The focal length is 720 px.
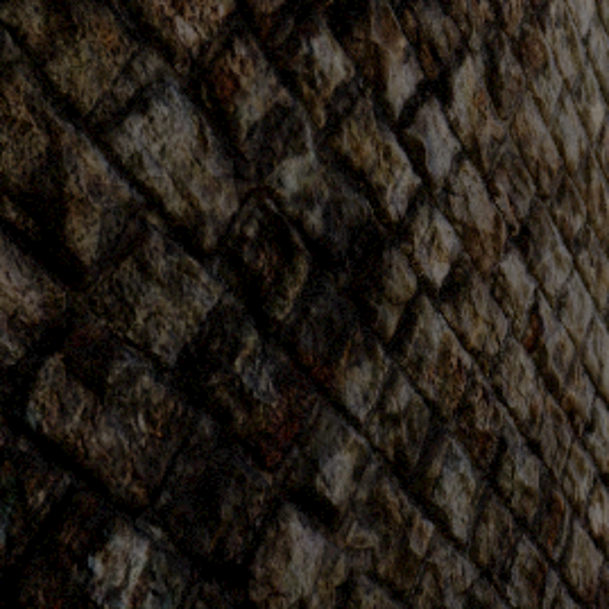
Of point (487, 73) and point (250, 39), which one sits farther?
point (487, 73)

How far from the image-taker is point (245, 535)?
282 centimetres

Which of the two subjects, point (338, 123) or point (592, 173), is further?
point (592, 173)

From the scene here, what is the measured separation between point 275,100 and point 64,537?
6.47 ft

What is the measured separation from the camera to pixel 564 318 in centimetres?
507

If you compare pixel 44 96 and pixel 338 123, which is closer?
pixel 44 96

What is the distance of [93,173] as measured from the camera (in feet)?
8.32

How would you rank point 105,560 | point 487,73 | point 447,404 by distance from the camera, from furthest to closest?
1. point 487,73
2. point 447,404
3. point 105,560

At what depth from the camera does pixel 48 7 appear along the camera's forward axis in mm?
2472

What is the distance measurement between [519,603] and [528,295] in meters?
1.94

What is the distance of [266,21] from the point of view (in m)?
3.20

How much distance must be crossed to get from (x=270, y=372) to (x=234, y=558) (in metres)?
0.76

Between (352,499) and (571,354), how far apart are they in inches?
99.8

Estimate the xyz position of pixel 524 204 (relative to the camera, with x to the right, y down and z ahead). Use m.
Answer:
(1.44, -0.63, 4.76)

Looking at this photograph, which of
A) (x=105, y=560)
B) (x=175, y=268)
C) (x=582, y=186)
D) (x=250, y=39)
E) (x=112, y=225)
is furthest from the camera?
(x=582, y=186)

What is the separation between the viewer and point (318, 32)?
3441 mm

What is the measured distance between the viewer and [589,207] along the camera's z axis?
5.48 metres

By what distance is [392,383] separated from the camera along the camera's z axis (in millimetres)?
3607

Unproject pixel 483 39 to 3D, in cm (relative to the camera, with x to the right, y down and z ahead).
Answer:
(109, -159, 453)

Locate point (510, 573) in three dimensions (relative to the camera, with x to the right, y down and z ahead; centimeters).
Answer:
(126, 164, 426)

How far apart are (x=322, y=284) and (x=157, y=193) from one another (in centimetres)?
91

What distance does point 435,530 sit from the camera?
3.75 meters

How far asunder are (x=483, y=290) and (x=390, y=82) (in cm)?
133
